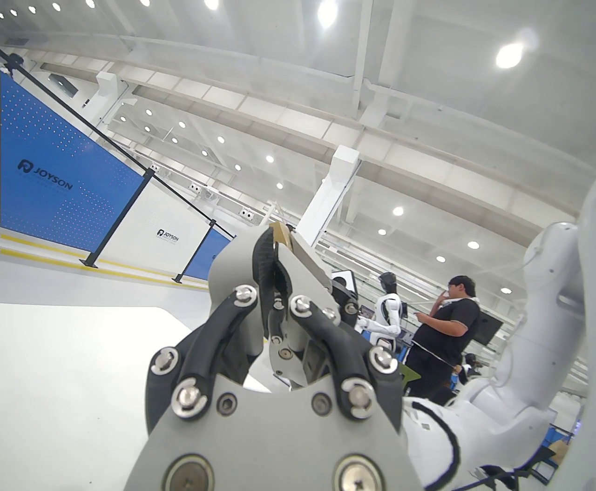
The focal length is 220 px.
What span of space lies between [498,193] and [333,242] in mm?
4163

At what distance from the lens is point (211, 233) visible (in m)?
3.724

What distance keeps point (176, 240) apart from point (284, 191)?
4.343 m

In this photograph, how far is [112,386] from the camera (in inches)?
12.56

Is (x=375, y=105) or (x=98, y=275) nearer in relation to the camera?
(x=98, y=275)

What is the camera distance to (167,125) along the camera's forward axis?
6959mm

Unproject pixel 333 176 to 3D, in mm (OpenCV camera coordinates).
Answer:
(900, -1240, 3863)

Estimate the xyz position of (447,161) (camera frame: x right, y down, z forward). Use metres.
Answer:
(2.671, -1.393, 3.457)

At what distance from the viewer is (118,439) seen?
25.0 centimetres

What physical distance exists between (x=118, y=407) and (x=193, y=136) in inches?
305.38

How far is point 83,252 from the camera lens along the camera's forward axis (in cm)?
210.2

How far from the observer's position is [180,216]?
297.6 centimetres

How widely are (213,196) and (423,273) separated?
684.4cm

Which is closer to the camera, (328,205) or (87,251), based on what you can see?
(87,251)

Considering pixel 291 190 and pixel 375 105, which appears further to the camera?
pixel 291 190

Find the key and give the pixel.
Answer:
(280,231)

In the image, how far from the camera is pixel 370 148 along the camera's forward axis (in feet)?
12.445

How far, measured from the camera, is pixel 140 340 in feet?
1.550
